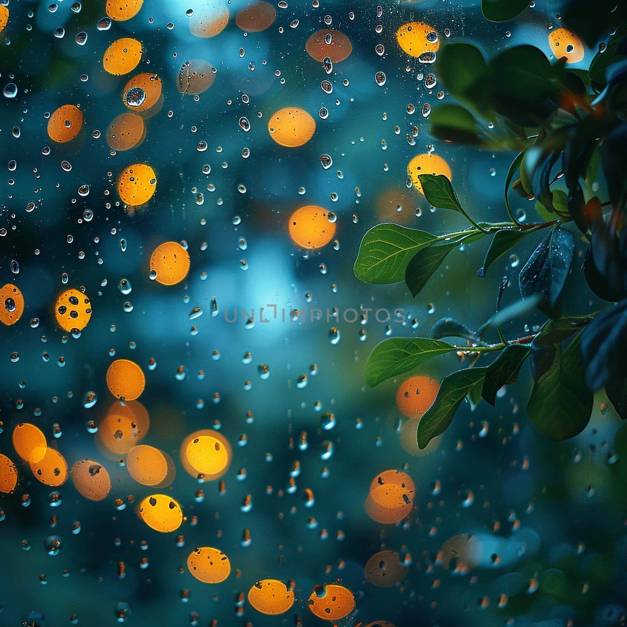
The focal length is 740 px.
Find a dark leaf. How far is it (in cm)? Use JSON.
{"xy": [579, 169], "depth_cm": 27.3}
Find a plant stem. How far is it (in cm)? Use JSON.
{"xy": [504, 225], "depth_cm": 35.2}
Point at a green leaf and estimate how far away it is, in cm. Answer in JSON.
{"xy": [561, 395], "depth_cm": 31.5}
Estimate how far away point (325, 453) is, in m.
0.459
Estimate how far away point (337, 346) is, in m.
0.460
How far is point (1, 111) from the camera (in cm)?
46.0
